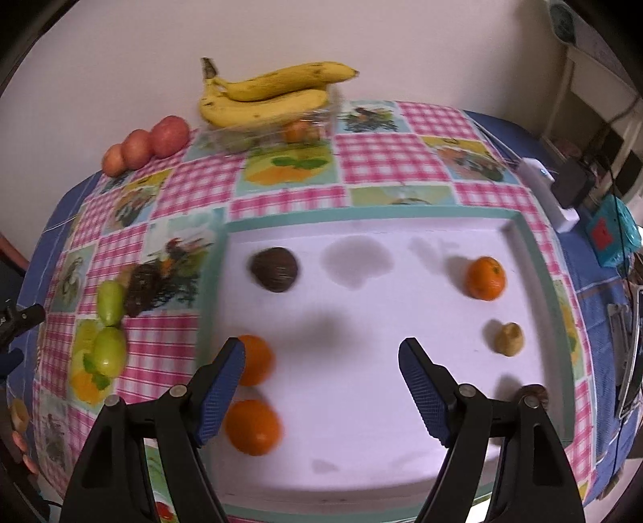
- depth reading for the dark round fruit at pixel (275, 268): 17 centimetres.
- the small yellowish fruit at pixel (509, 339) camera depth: 13 centimetres.
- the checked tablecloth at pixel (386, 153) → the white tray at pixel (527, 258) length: 19 centimetres.
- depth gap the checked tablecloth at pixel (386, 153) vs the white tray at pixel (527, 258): 8 centimetres.
